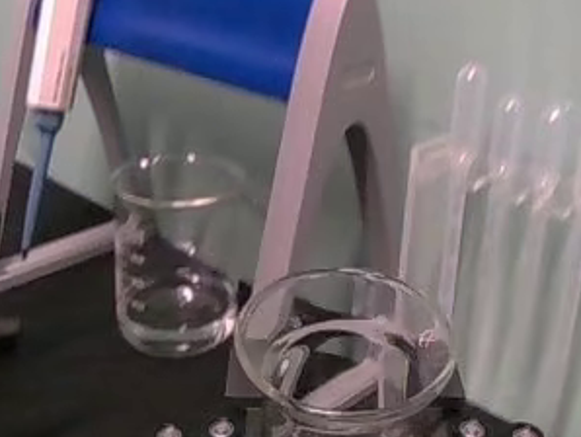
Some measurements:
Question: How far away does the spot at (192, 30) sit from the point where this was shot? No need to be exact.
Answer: about 0.45 m

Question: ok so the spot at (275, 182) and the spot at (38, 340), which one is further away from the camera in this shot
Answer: the spot at (38, 340)

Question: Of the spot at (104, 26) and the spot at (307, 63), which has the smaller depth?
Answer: the spot at (307, 63)

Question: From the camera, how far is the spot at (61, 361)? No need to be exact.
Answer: about 0.53 m

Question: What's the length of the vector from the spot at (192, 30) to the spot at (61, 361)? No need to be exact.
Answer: about 0.24 m

